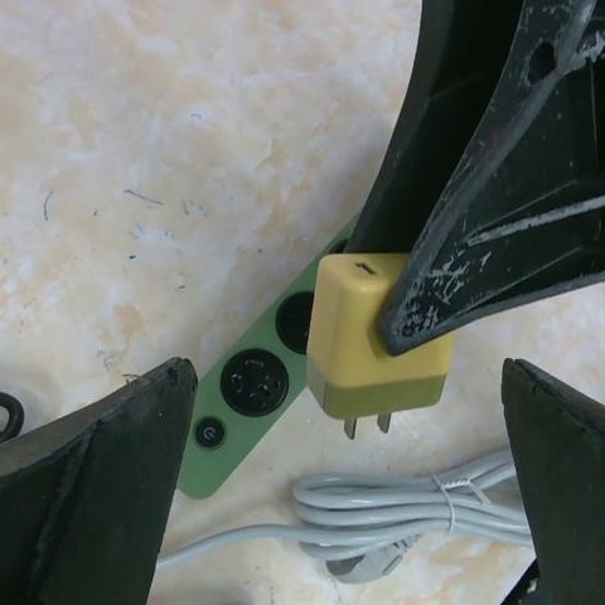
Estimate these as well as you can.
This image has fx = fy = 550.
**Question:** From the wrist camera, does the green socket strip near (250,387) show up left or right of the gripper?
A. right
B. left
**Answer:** B. left

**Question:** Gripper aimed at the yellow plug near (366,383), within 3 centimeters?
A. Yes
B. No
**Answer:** A. Yes

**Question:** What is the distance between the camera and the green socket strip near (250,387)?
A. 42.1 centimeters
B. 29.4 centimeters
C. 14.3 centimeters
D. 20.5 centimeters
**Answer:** B. 29.4 centimeters

